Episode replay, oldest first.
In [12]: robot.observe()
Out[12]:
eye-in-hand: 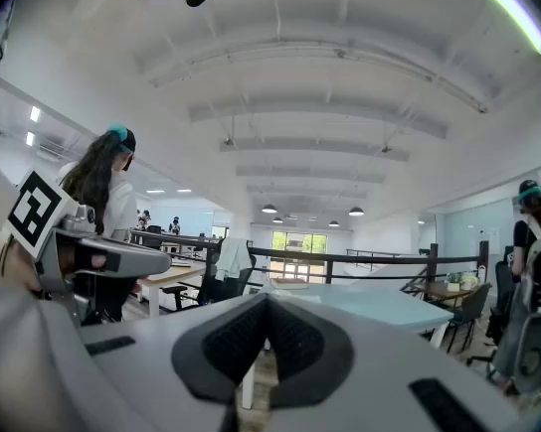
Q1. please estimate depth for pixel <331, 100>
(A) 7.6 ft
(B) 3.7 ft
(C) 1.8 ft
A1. A

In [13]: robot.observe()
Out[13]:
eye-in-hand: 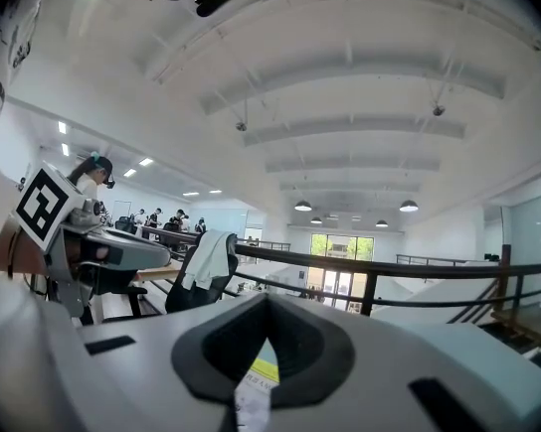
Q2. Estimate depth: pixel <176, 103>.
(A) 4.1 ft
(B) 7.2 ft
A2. B

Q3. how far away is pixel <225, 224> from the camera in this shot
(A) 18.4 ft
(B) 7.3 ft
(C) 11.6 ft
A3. A

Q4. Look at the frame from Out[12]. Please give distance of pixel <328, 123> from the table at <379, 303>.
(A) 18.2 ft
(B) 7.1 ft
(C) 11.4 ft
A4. C

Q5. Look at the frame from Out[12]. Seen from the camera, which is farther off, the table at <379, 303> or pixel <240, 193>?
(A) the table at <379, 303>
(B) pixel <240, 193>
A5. B

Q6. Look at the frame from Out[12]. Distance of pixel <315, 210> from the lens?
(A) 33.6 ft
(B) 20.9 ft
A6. B

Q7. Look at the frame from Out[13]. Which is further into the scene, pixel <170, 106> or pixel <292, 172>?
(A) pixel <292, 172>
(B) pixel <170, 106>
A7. A

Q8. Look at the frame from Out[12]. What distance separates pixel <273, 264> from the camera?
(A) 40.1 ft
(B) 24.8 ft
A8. B

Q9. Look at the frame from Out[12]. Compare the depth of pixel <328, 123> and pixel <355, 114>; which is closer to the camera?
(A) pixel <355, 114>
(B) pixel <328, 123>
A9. A

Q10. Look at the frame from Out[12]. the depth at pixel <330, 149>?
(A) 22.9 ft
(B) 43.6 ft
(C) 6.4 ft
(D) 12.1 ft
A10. D

